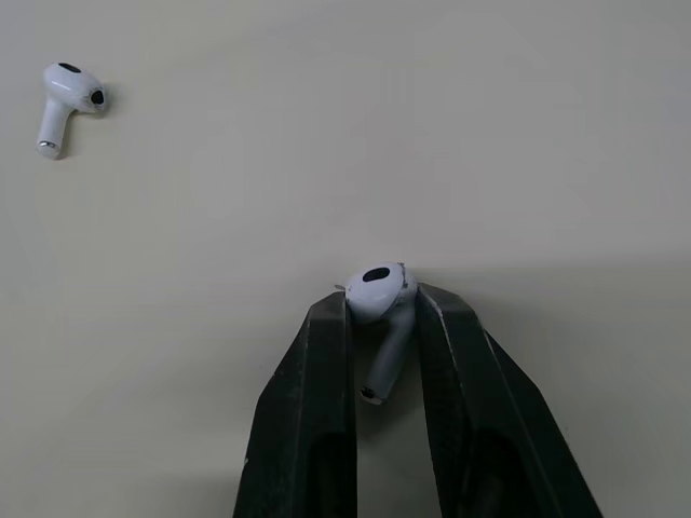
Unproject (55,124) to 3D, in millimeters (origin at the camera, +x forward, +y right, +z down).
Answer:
(131, -92, -43)

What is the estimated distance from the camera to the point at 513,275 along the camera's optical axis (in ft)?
0.333

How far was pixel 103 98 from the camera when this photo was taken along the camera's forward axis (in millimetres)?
135

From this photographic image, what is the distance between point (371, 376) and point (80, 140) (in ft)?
0.392

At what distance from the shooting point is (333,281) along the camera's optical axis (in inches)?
4.01

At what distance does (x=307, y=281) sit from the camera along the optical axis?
0.337 ft

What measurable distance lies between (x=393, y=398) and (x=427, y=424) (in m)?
0.011

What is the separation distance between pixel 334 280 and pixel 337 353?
3.4cm

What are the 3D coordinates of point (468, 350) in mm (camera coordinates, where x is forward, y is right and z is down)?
(69, 20, 15)

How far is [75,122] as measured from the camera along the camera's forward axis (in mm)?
137

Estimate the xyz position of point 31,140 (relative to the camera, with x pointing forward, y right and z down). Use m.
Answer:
(0.136, -0.104, -0.039)

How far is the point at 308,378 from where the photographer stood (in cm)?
6.6

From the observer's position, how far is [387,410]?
0.091 meters

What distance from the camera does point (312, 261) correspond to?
0.345ft

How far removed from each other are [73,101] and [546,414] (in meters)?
0.154

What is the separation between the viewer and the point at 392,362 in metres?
0.089

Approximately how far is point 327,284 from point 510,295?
1.70 inches
